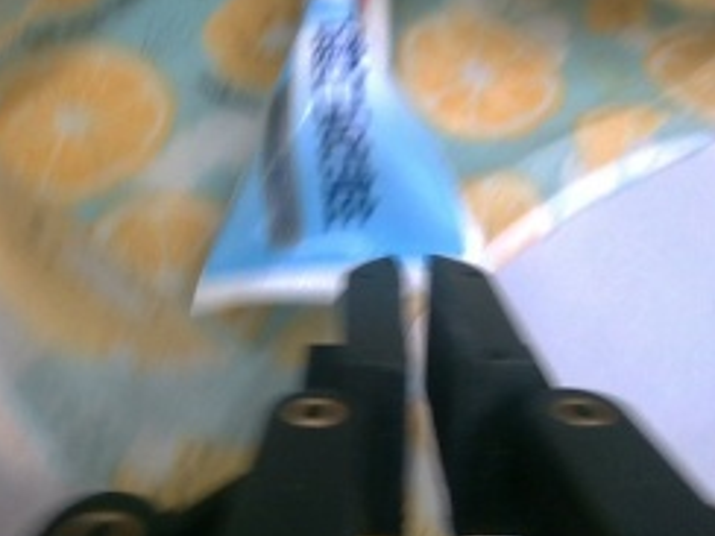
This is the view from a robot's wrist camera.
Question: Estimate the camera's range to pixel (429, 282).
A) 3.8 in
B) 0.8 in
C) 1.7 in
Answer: A

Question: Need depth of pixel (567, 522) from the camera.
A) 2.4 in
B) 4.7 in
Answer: A

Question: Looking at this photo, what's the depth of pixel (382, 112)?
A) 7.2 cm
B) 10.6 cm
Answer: B

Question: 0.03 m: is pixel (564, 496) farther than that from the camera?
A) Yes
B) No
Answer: A

